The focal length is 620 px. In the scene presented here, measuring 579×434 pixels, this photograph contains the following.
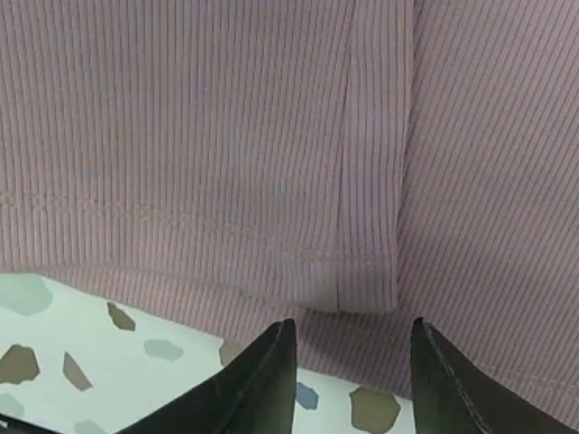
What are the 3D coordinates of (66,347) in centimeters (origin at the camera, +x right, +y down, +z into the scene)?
(-6.6, 3.9, 18.8)

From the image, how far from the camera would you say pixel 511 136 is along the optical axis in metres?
0.132

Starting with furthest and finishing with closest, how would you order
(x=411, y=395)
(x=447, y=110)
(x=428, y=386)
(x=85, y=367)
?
(x=85, y=367)
(x=411, y=395)
(x=447, y=110)
(x=428, y=386)

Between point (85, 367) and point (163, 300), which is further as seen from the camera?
point (85, 367)

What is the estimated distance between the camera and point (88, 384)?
191 mm

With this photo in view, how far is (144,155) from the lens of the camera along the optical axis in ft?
0.495

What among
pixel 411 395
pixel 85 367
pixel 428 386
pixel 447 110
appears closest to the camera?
pixel 428 386

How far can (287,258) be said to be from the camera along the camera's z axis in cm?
15.0

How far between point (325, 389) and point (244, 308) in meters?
0.033

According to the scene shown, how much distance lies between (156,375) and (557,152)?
0.416 ft

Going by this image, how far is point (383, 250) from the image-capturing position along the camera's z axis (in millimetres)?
143

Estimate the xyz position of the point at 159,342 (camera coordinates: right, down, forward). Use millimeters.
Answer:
(-37, 36, 178)

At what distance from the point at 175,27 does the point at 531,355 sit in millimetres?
116

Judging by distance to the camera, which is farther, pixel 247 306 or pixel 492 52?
pixel 247 306

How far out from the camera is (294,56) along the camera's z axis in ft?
0.451

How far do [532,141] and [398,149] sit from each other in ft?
0.097

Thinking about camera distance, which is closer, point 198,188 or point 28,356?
point 198,188

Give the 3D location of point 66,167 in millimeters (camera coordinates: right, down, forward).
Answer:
(-53, -11, 154)

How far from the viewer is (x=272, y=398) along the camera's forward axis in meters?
0.106

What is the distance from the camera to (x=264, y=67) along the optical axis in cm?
14.0

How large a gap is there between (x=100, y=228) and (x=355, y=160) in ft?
0.216

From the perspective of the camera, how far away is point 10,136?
0.498 feet

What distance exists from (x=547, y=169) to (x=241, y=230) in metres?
0.073
